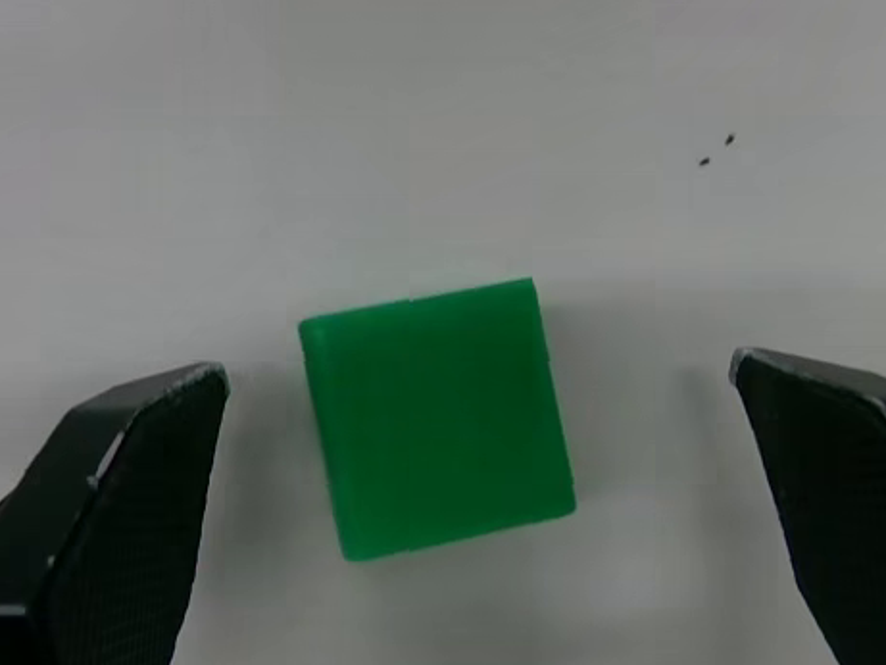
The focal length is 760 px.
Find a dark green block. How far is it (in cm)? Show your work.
Pixel: (433, 418)
Endpoints: (415, 300), (461, 538)
Size in pixels = √((461 - 415)² + (538 - 300)²) = 242 px
Physical size ≈ 2.8 cm
Depth = focal length × physical size / size in pixels = 760 × 2.8 / 242 = 8.8 cm
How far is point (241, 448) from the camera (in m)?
0.102
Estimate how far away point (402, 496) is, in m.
0.088
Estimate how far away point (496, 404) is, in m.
0.090
